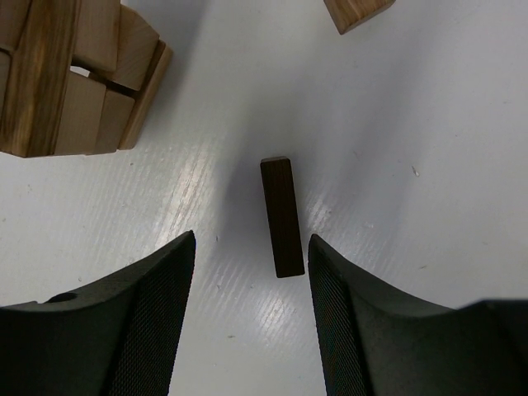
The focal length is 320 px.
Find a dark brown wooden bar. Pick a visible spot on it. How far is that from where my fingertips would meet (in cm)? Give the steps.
Where the fingertips would meet: at (249, 238), depth: about 14.9 cm
Dark brown wooden bar: at (282, 216), depth: about 15.9 cm
Ahead = object depth - fingertip depth = 15.9 - 14.9 = 1.0 cm
Right of the fingertips: about 1.6 cm
Down from the fingertips: about -1.0 cm
Total distance = sqrt(ahead^2 + right^2 + down^2) = sqrt(1.0^2 + 1.6^2 + (-1.0)^2) = 2.1 cm
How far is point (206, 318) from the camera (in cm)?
20.0
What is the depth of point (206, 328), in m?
0.201
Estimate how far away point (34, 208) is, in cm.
18.8
